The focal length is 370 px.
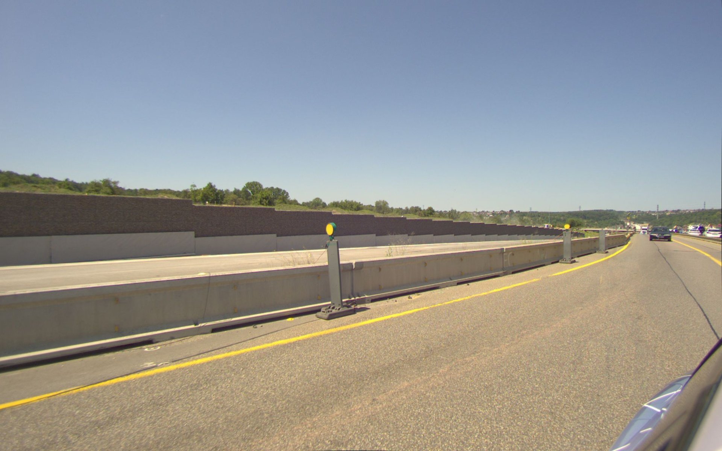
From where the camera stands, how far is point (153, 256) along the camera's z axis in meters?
33.0

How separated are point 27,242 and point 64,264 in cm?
460

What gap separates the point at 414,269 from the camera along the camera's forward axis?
820 cm

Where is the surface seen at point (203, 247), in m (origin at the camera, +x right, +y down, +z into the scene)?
(-15.00, 2.52, 36.60)

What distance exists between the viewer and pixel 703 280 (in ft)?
32.5

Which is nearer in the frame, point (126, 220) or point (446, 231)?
point (126, 220)

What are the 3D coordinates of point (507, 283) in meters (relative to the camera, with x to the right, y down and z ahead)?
(3.79, 1.51, 9.37)

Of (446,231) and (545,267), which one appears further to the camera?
(446,231)

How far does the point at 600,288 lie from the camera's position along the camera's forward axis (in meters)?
8.63

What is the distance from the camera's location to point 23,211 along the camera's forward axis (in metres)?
26.4

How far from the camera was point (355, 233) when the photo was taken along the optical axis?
55642 mm

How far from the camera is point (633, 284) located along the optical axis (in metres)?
9.17

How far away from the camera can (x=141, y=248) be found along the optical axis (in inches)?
1270

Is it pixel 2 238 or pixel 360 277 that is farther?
pixel 2 238

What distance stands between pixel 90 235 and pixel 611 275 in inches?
1331

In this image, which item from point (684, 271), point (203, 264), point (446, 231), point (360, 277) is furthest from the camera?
point (446, 231)

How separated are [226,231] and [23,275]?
20.0 meters

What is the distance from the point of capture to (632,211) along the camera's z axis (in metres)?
60.0

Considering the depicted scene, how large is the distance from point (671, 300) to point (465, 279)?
3984 mm

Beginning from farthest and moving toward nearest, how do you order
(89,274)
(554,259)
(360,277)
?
(89,274) > (554,259) > (360,277)

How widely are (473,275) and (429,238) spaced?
64.8 metres

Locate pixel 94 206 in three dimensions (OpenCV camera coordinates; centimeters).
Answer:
(-2087, -110, 2974)

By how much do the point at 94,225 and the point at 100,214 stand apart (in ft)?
3.32
